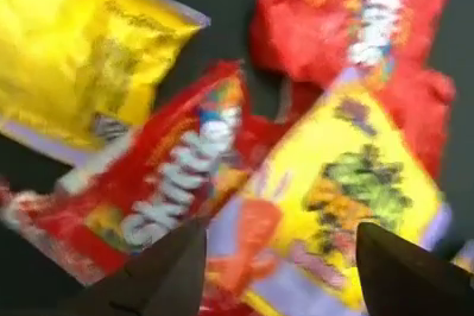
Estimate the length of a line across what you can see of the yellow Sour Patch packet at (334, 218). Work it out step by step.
Actual size ≈ 7.7 cm
Edge pixels: (258, 312), (401, 137)
Apparent size = √((401 - 258)² + (312 - 137)²) = 226 px
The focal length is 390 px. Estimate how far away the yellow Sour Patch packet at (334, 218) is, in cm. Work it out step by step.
Distance = focal length · actual size / apparent size = 390 · 7.7 / 226 = 13.3 cm
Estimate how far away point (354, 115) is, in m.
0.128
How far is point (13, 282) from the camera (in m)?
0.127
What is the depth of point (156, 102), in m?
0.139
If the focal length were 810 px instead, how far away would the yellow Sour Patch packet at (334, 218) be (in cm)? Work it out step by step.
Distance = focal length · actual size / apparent size = 810 · 7.7 / 226 = 27.6 cm
